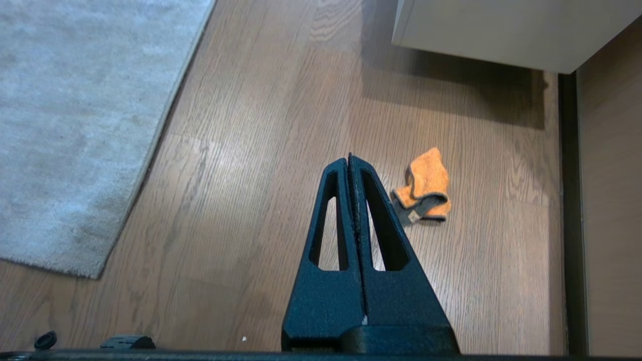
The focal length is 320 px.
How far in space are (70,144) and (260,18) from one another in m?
0.56

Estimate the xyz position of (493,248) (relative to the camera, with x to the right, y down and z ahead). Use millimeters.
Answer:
(356, 147, 654)

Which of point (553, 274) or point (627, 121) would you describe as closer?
point (627, 121)

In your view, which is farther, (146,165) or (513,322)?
(146,165)

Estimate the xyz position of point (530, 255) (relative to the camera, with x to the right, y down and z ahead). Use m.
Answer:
(0.432, 0.160, 0.651)

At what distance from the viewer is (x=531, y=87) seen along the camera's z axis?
31.68 inches

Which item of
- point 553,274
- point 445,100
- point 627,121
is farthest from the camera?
point 445,100

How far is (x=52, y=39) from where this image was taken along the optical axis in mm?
823

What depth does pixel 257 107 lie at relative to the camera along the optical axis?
2.545 ft

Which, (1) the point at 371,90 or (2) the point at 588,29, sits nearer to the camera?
(2) the point at 588,29

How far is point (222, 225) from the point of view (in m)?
0.68

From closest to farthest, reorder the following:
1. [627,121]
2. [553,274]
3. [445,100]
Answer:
1. [627,121]
2. [553,274]
3. [445,100]

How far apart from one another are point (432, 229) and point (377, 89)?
36.2cm

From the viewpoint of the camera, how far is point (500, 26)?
603 millimetres

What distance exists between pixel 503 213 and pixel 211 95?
72.4 cm

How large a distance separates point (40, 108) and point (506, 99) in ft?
3.70

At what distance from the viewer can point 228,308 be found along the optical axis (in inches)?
24.80

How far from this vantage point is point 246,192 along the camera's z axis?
70.6 centimetres

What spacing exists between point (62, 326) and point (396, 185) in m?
0.73

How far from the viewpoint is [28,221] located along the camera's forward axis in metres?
0.67

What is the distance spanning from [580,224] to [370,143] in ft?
1.48

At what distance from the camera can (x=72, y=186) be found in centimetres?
69.3

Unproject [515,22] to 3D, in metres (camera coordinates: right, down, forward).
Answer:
(0.362, -0.287, 0.590)
